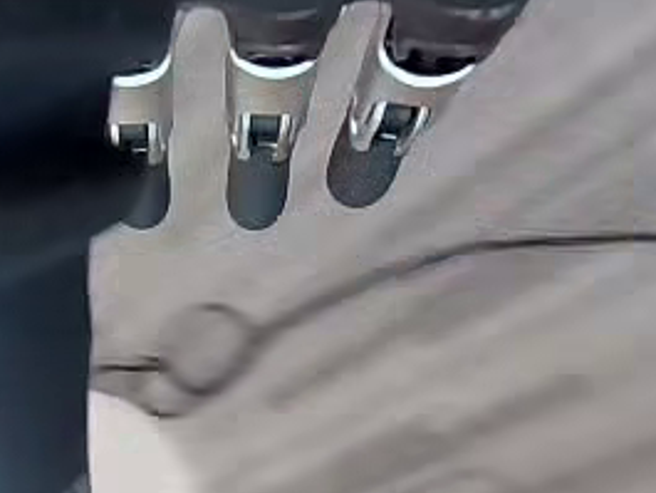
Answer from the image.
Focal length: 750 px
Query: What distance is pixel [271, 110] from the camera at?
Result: 0.165 metres
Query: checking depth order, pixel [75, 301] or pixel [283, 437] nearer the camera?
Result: pixel [75, 301]
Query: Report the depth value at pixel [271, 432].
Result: 0.786 metres
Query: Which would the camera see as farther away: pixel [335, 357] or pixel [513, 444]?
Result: pixel [335, 357]
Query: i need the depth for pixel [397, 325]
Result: 0.720 metres
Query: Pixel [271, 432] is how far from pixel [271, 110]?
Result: 0.660 metres
